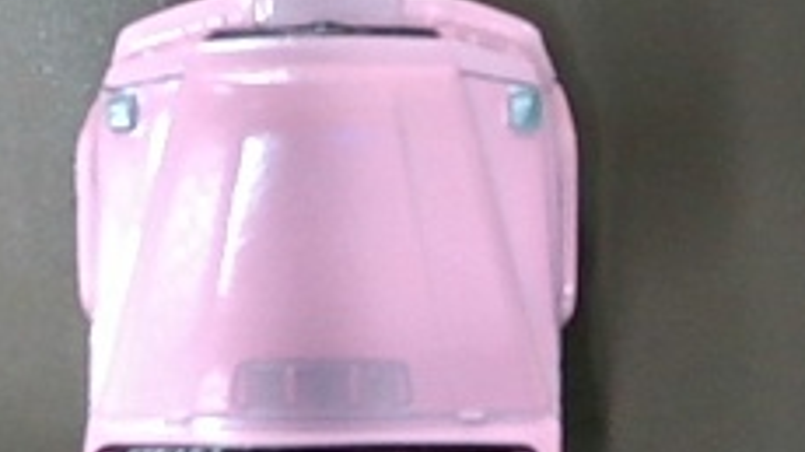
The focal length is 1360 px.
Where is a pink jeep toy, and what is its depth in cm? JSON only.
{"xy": [327, 176], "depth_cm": 12.8}
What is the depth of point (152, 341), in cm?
12.7
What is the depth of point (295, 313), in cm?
12.7
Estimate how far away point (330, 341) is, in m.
0.13
